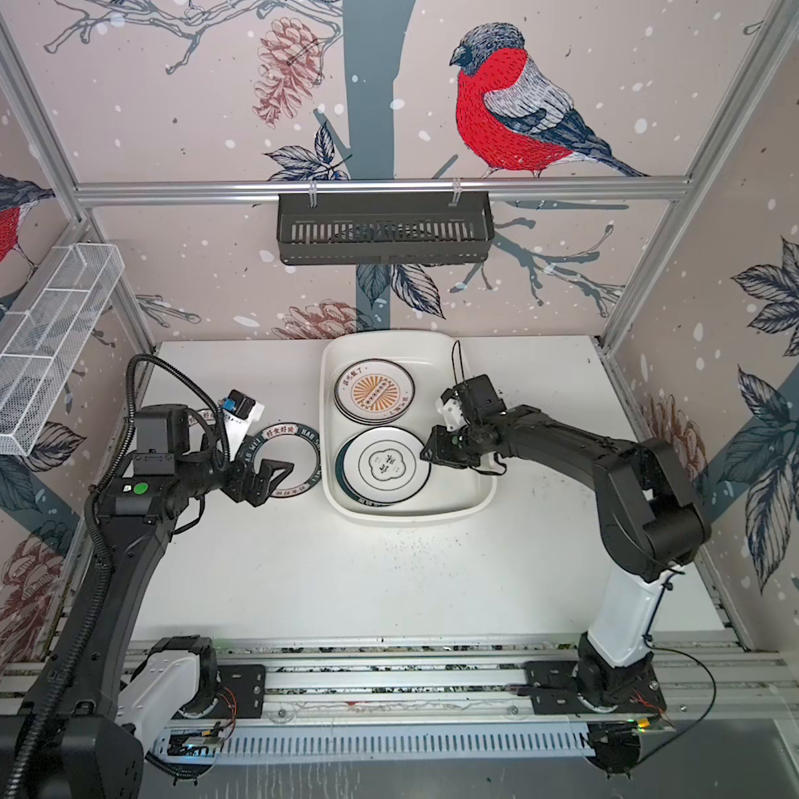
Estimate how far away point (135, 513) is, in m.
0.52
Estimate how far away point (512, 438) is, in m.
0.70
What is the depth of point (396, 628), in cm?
81.5
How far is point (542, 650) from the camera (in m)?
0.81
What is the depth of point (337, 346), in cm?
111.1
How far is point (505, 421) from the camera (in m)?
0.71
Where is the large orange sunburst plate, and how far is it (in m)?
(369, 392), 1.105 m
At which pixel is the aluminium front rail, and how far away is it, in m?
(407, 673), 0.779 m
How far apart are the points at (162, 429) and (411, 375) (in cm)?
66.7
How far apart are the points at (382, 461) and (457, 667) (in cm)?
38.1
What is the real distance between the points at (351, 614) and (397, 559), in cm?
12.7
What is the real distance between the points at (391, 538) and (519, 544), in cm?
23.6
